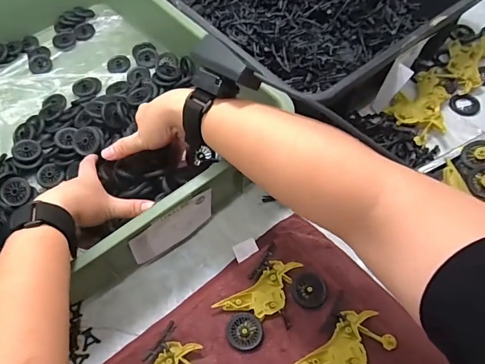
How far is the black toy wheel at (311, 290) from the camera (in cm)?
40.2
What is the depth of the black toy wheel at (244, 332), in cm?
38.8
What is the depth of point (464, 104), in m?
0.517
